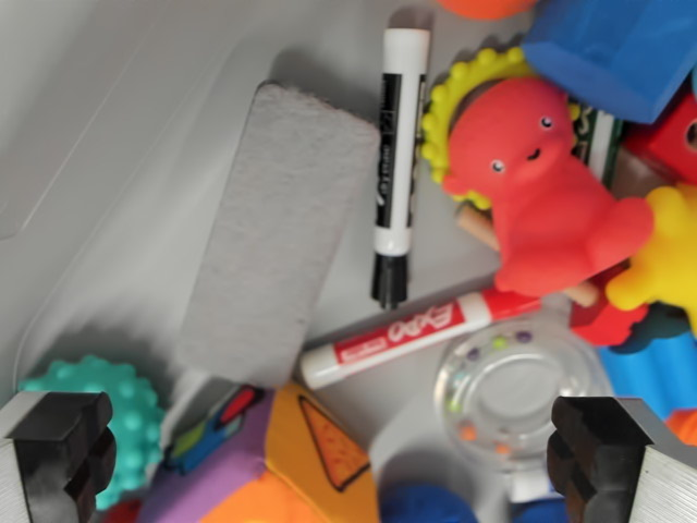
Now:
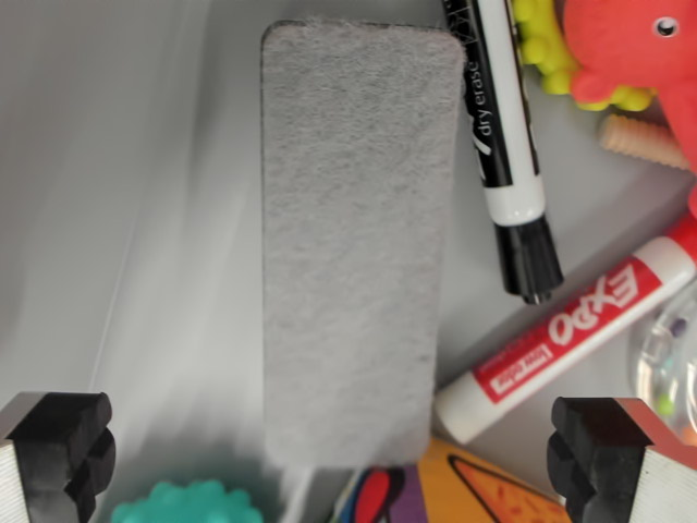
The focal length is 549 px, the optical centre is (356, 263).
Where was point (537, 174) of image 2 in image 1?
[408, 227]
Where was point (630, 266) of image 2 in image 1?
[451, 304]
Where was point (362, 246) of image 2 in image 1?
[281, 236]
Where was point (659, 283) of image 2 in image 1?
[464, 320]
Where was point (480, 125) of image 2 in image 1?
[382, 186]
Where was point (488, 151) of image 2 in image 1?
[382, 203]
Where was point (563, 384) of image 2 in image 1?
[392, 371]
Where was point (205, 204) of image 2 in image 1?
[186, 173]
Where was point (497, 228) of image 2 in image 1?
[375, 254]
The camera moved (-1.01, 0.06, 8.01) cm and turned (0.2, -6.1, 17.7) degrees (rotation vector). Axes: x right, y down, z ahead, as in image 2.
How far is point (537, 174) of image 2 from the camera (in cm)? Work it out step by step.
Match in image 1: (408, 227)
Lens distortion: small
With the camera's turn undone = (408, 227) rotated by (-0.2, 6.1, -17.7) degrees = (453, 205)
Shift in x = 453 - 537 = -84 px
Pixels from centre = 453 - 356 = 97 px
Depth = (focal length * move right - pixels from centre * move ahead) / shift = (549 * (-1.01) - 97 * 8.01) / (-84) = (-554.49 - 776.97) / (-84) = -1331.46 / (-84) = 15.9 cm
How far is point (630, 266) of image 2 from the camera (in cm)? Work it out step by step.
Match in image 1: (451, 304)
Lens distortion: small
With the camera's turn undone = (451, 304) rotated by (-0.2, 6.1, -17.7) degrees = (520, 266)
Shift in x = 520 - 630 = -110 px
Pixels from centre = 520 - 356 = 164 px
Depth = (focal length * move right - pixels from centre * move ahead) / shift = (549 * (-1.01) - 164 * 8.01) / (-110) = (-554.49 - 1313.64) / (-110) = -1868.13 / (-110) = 17.0 cm
